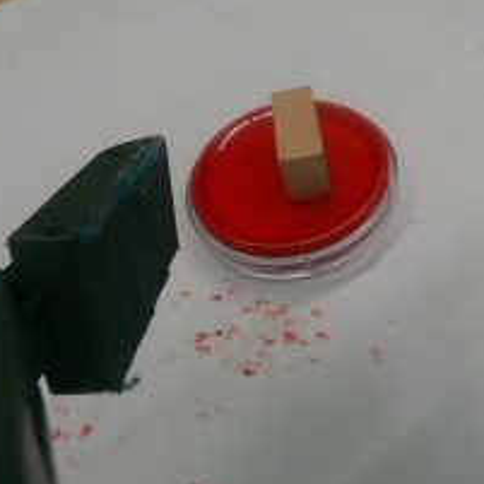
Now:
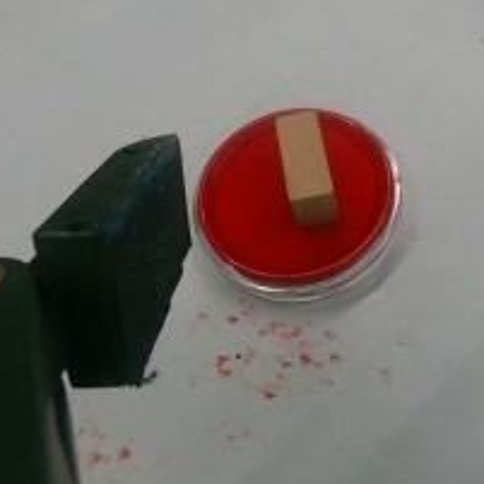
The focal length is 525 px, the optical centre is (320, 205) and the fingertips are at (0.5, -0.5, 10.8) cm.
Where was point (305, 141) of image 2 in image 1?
[299, 112]
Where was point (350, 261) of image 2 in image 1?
[341, 233]
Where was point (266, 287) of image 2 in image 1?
[253, 259]
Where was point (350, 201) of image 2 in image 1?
[344, 177]
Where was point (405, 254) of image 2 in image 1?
[400, 236]
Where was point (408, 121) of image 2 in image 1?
[408, 118]
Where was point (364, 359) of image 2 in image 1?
[353, 338]
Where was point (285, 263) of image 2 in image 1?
[274, 235]
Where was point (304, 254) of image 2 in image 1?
[294, 226]
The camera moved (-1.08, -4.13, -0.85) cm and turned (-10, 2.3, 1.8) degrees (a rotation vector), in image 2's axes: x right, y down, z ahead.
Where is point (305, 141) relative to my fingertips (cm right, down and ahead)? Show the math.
Same point in image 1: (299, 112)
Lens distortion: small
With the camera's turn undone = (299, 112) rotated by (10, -2.3, -1.8) degrees = (272, 14)
Shift in y = 14 - 141 = -127 px
Pixels from centre = 14 - 205 = -191 px
Depth = (focal length * move down - pixels from centre * move ahead) / shift = (525 * (-4.13) - (-191) * (-0.85)) / (-127) = (-2168.25 - 162.35) / (-127) = -2330.6 / (-127) = 18.4 cm
Right of the camera = (x - centre x) * depth / focal length = (305 - 320) * 18.4 / 525 = -0.5 cm
Down from the camera = (y - centre y) * depth / focal length = (141 - 205) * 18.4 / 525 = -2.2 cm
From the fingertips = (right, down, depth) - fingertips = (-0.5, -2.2, 18.4) - (0.5, -0.5, 10.8) = (-1.0, -1.7, 7.6) cm
Between the fingers? no
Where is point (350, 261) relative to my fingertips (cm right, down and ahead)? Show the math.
Same point in image 1: (341, 233)
Lens distortion: small
With the camera's turn undone = (341, 233) rotated by (10, -2.3, -1.8) degrees = (319, 141)
Shift in y = 141 - 261 = -120 px
Pixels from centre = 141 - 205 = -64 px
Depth = (focal length * move down - pixels from centre * move ahead) / shift = (525 * (-4.13) - (-64) * (-0.85)) / (-120) = (-2168.25 - 54.4) / (-120) = -2222.65 / (-120) = 18.5 cm
Right of the camera = (x - centre x) * depth / focal length = (350 - 320) * 18.5 / 525 = 1.1 cm
Down from the camera = (y - centre y) * depth / focal length = (261 - 205) * 18.5 / 525 = 2.0 cm
From the fingertips = (right, down, depth) - fingertips = (1.1, 2.0, 18.5) - (0.5, -0.5, 10.8) = (0.6, 2.5, 7.7) cm
Between the fingers? no
